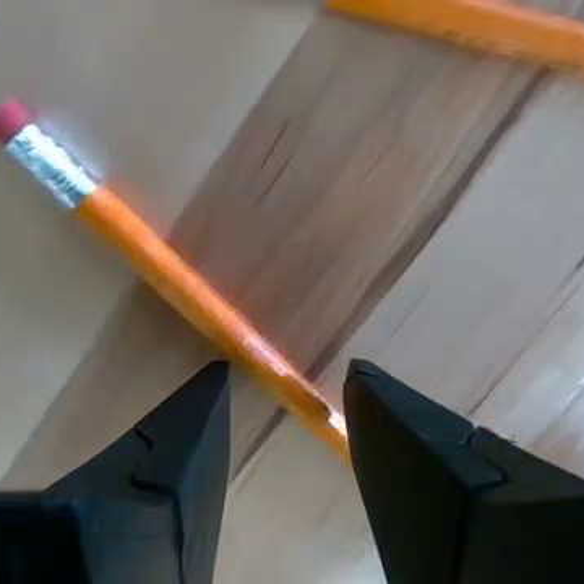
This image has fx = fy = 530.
How far to the side of the end effector does the orange pencil at (x=187, y=291) lie?
1: left: 2.2 cm
2: right: 2.2 cm
-> 1
From the camera's perspective on the wrist, up or down to point at the orange pencil at (x=187, y=291)?
1: up
2: down
-> 1
